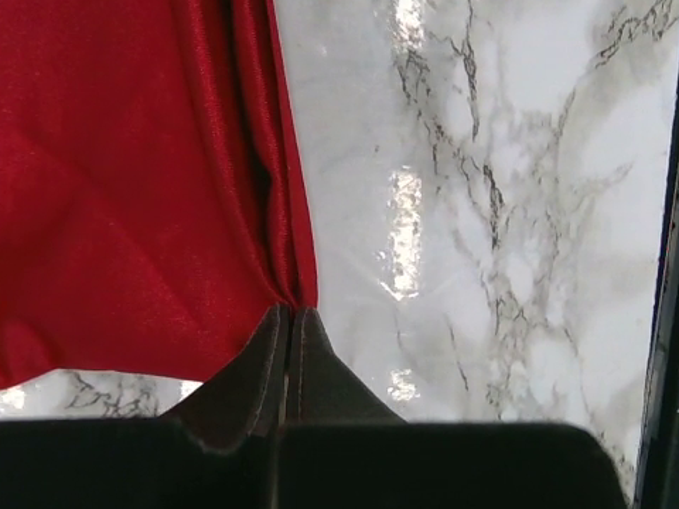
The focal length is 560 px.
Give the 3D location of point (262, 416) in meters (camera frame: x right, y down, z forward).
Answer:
(-0.011, 0.022, 0.076)

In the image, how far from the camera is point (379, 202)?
7.74 inches

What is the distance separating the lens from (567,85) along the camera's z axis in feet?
0.65

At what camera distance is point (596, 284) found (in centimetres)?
21.4

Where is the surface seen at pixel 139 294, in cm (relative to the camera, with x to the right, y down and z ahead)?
(-6.8, 1.4, 18.6)

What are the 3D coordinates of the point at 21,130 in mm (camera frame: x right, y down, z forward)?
(-103, -40, 175)

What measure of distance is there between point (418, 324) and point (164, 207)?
10.0 centimetres

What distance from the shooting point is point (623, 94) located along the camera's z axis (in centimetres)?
20.1

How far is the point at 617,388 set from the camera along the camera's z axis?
0.733ft

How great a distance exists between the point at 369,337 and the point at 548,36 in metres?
0.12

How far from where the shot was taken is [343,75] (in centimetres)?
18.7

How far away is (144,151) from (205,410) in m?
0.12

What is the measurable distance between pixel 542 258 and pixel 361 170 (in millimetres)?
76

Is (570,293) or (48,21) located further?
(570,293)

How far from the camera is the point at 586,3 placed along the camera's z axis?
0.19m

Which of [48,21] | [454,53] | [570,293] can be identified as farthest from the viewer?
[570,293]

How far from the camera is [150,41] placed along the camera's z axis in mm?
174

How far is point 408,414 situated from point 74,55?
0.17 meters

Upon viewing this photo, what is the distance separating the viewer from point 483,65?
0.19m

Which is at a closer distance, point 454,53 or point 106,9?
point 106,9

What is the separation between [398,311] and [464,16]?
0.11 m

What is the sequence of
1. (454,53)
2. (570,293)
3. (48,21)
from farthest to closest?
(570,293), (454,53), (48,21)
